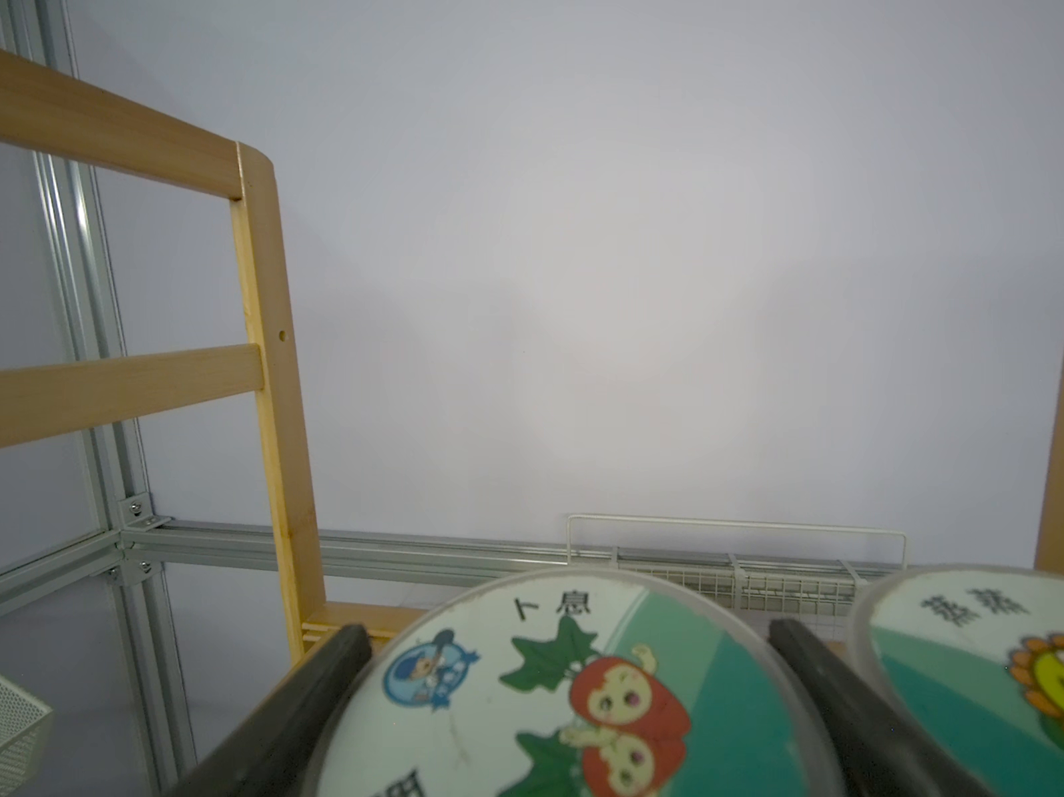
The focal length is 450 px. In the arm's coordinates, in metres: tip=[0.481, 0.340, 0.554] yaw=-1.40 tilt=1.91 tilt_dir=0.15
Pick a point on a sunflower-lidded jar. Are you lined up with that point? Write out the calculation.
Sunflower-lidded jar: pixel (1044, 679)
Going straight down, the gripper lands at: (570, 646)
Error right in the picture: about 0.081 m
Error up in the picture: about -0.017 m
Picture right, in the arm's axes = (cos(yaw), sin(yaw)) = (cos(-1.40), sin(-1.40)) = (0.170, -0.985)
Picture up, in the arm's axes = (-sin(yaw), cos(yaw)) = (0.985, 0.170)
Move = error right * picture right + error up * picture up = 0.081 * (0.170, -0.985) + (-0.017) * (0.985, 0.170) = (-0.003, -0.083) m
Goal = tip + move = (0.481, 0.340) + (-0.003, -0.083) = (0.478, 0.257) m
Distance to move = sqrt((-0.003)^2 + (-0.083)^2) = 0.083 m
Lined up (within 0.02 m)? 0.083 >= 0.02, so no
